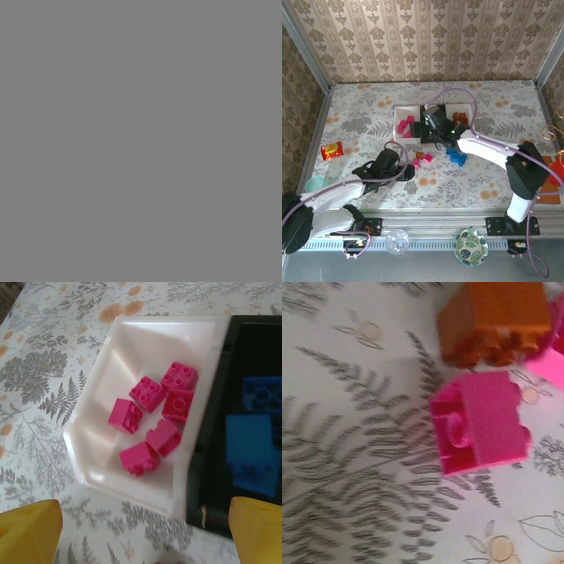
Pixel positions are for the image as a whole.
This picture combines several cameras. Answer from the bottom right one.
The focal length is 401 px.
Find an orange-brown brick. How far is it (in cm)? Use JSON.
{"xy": [495, 319], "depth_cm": 13.7}
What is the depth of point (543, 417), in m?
0.174
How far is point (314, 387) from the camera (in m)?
0.146
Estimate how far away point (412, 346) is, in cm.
16.0
